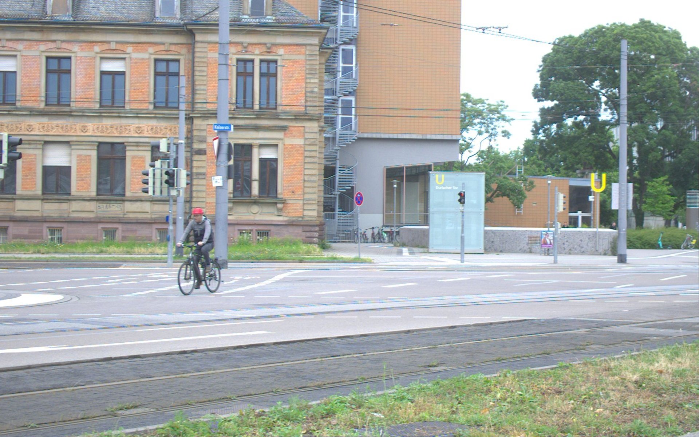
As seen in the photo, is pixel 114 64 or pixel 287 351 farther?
pixel 114 64

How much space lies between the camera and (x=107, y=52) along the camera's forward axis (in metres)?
60.6

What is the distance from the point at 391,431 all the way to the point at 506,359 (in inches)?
225

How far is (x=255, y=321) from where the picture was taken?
18.5 meters

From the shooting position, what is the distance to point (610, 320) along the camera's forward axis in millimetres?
19380

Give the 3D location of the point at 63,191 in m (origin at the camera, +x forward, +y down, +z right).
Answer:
(60.67, -1.11, -13.80)

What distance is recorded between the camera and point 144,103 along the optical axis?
6068 centimetres

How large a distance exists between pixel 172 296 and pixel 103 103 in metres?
36.4

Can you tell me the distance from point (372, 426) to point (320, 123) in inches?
2074

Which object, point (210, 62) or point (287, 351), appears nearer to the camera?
point (287, 351)

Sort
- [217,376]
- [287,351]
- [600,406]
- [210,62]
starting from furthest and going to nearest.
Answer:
1. [210,62]
2. [287,351]
3. [217,376]
4. [600,406]

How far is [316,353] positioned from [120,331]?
3961mm

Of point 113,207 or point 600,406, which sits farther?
point 113,207

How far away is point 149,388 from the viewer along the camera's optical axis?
1073 cm

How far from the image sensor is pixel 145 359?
12.8 metres

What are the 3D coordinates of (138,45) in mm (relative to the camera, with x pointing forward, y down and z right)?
(60705, -8137, -10148)

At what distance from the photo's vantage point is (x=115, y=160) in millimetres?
66796

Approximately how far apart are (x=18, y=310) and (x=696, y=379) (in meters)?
13.7

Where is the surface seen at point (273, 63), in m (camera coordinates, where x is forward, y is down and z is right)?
(60.74, -7.26, -3.57)

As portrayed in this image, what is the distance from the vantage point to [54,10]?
200 feet

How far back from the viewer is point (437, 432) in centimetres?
796

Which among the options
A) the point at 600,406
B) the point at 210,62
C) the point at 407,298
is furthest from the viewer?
the point at 210,62

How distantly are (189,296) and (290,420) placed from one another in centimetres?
1756
